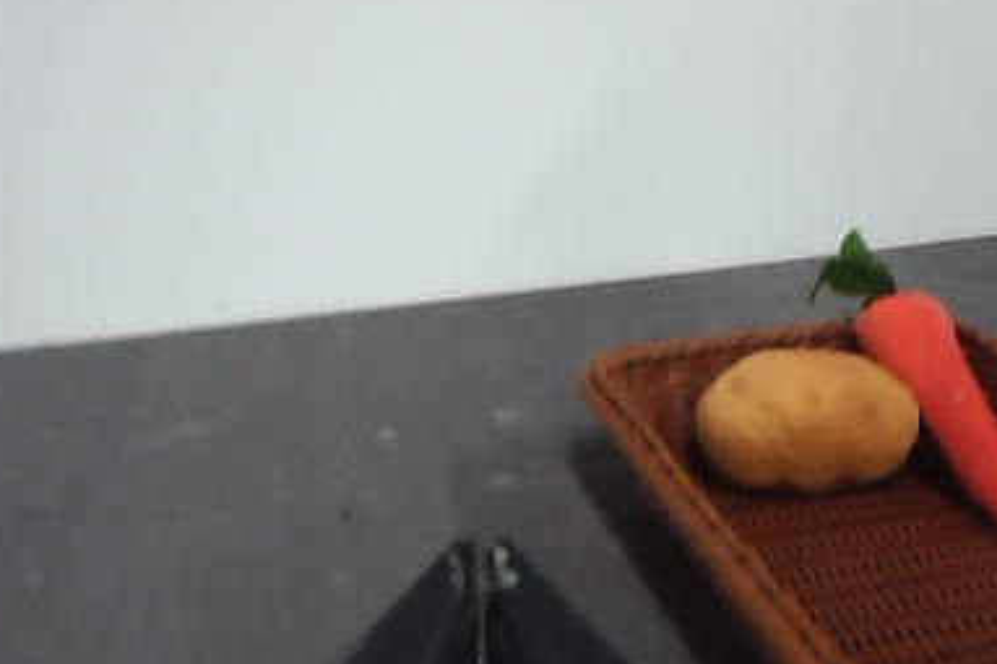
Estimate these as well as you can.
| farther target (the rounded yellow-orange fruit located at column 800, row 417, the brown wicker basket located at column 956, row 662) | rounded yellow-orange fruit |
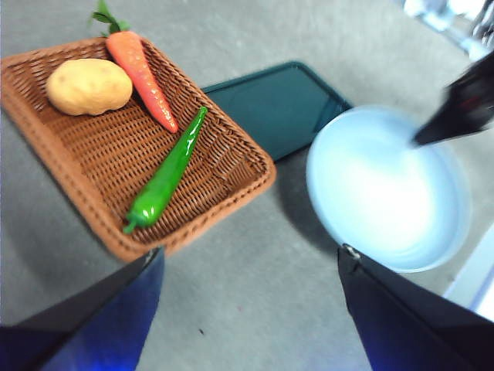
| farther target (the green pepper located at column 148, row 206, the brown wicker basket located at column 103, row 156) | brown wicker basket |
